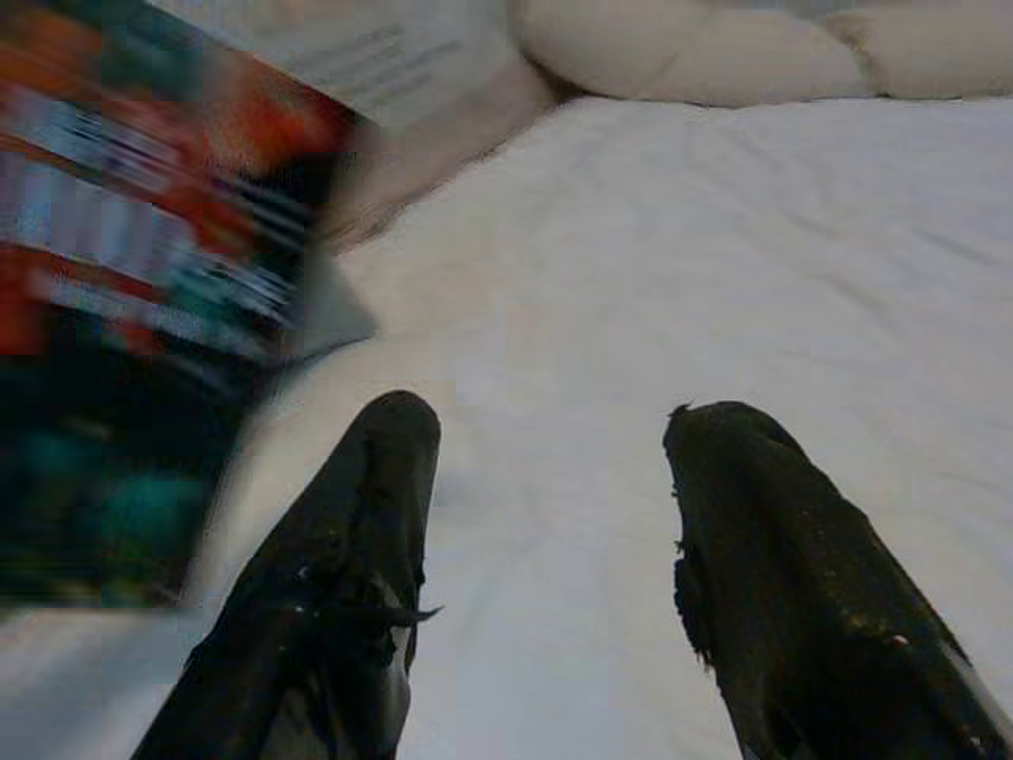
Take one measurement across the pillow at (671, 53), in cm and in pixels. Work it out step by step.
Physical size ≈ 46.7 cm
Opposite edges: (529, 53), (850, 53)
Apparent size = 850 - 529 = 321 px
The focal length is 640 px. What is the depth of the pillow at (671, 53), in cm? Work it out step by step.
Distance = focal length × physical size / apparent size = 640 × 46.7 / 321 = 93.1 cm
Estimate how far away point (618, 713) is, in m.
0.25
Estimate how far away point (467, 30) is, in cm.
88.4
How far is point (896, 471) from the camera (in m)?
0.34
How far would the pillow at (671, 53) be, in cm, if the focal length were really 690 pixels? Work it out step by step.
Distance = focal length × physical size / apparent size = 690 × 46.7 / 321 = 100.4 cm
